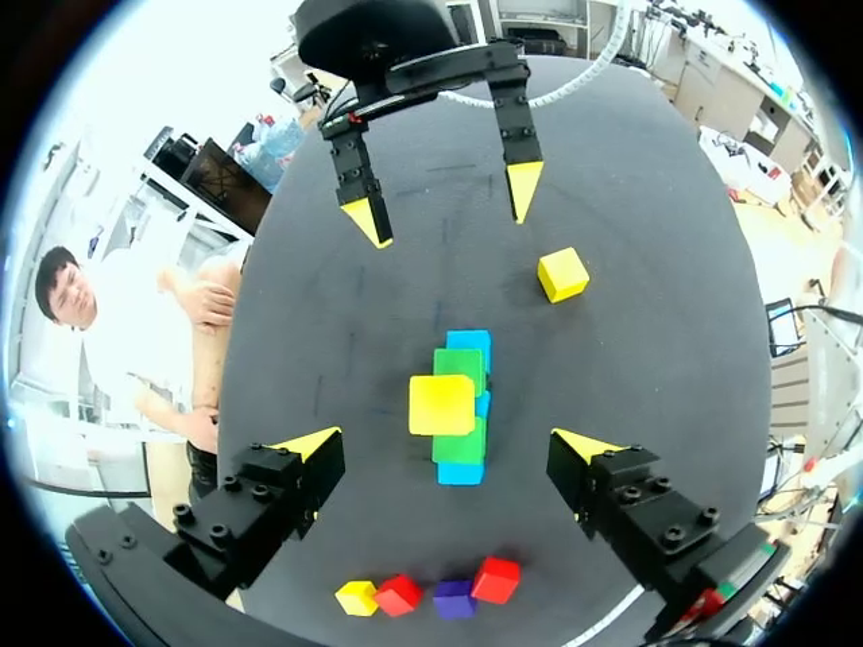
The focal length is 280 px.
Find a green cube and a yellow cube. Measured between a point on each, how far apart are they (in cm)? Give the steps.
Green cube: at (451, 360), depth: about 17.5 cm
Yellow cube: at (441, 403), depth: about 14.0 cm
Offset across the image: about 1.9 cm
Depth offset = 17.5 - 14.0 = 3.5 cm
Distance = sqrt(offset across the image^2 + depth offset^2) = sqrt(1.9^2 + 3.5^2) = 4.0 cm
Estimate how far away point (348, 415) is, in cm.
24.3
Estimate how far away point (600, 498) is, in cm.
6.0
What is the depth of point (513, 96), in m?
0.116
